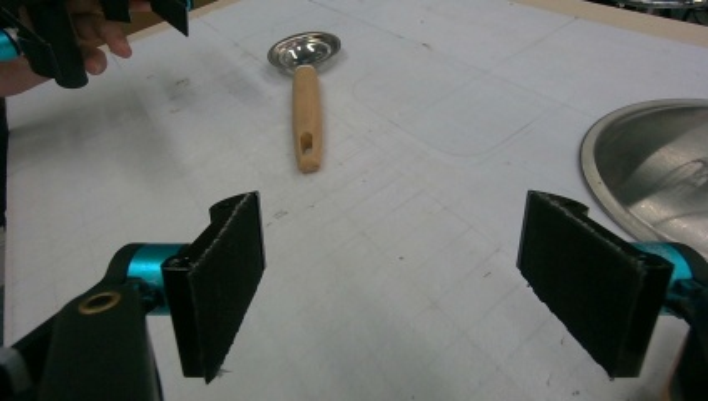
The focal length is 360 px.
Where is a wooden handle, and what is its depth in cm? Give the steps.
Pixel: (306, 84)
Endpoints: (293, 118), (321, 118)
Span in pixels = 321 - 293 = 28 px
Real span ~ 2.2 cm
Distance from the camera = focal length * real span / span in pixels = 360 * 2.2 / 28 = 28.3 cm
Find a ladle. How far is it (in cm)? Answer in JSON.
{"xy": [303, 50], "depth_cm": 36.6}
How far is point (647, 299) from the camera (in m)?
0.07
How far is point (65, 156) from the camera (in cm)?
32.0
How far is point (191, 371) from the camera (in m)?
0.07
